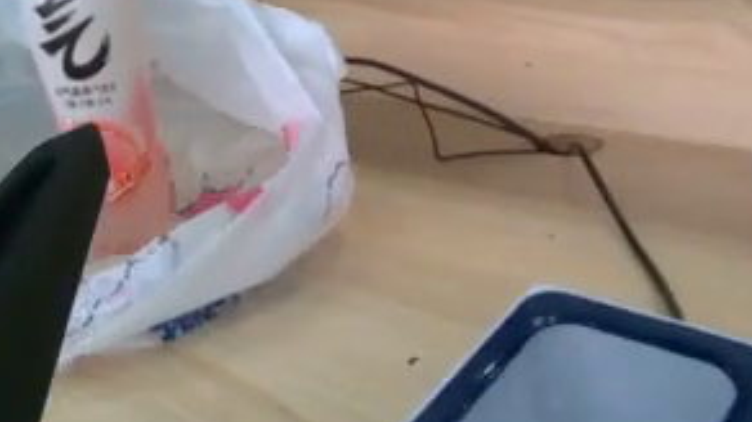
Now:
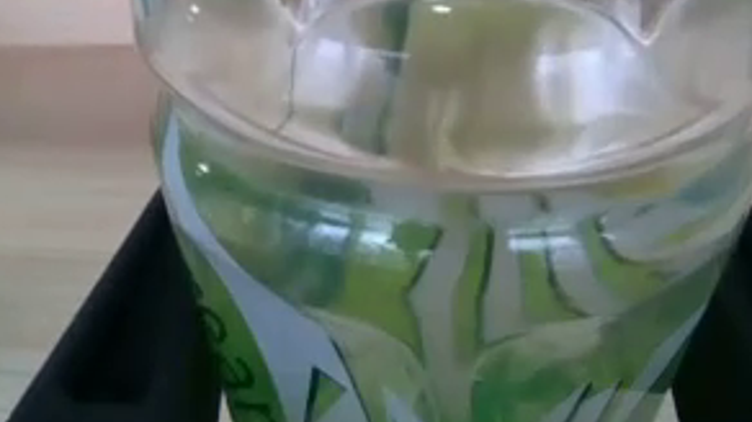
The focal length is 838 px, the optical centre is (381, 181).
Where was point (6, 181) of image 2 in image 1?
[708, 264]
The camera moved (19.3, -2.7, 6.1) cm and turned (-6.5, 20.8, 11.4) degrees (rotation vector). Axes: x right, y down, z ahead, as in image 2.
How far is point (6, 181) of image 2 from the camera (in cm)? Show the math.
Same point in image 1: (708, 264)
Lens distortion: small
Without the rotation = (708, 264) rotated by (6.5, -20.8, -11.4) degrees = (390, 133)
Parallax in x = 390 - 6 = 384 px
Pixels from centre = 390 - 381 = 9 px
Depth = (focal length * move right - pixels from centre * move ahead) / parallax = (838 * 19.3 - 9 * 6.1) / 384 = (16173.4 - 54.9) / 384 = 16118.5 / 384 = 42.0 cm
